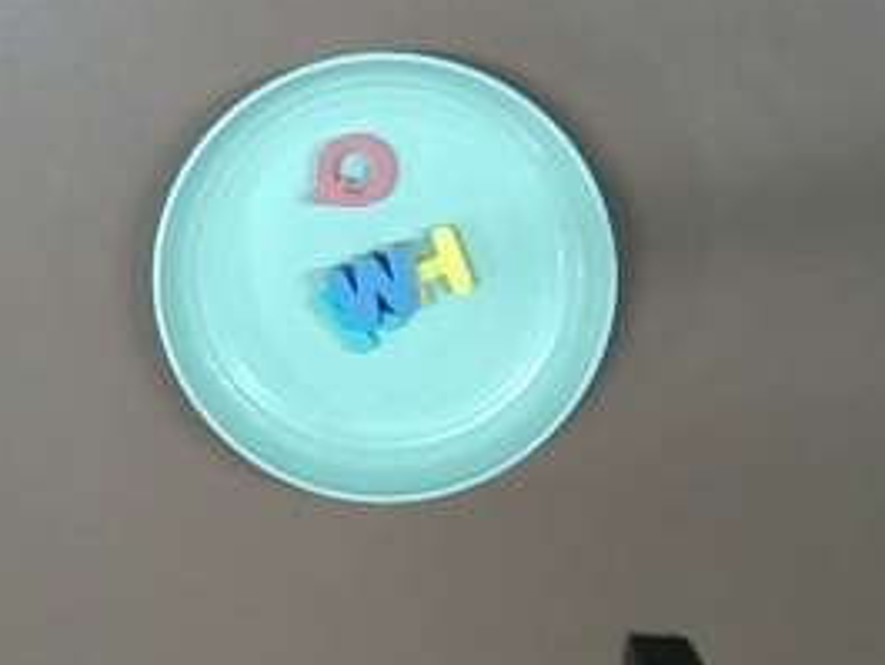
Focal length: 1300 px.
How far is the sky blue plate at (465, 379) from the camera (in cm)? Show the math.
Physical size ≈ 19.8 cm
Edges: (155, 277), (616, 277)
Size in pixels = 616 − 155 = 461 px
Distance = focal length × physical size / size in pixels = 1300 × 19.8 / 461 = 55.8 cm
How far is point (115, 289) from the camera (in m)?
0.586
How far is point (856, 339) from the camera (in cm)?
58.3
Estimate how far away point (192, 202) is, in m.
0.563
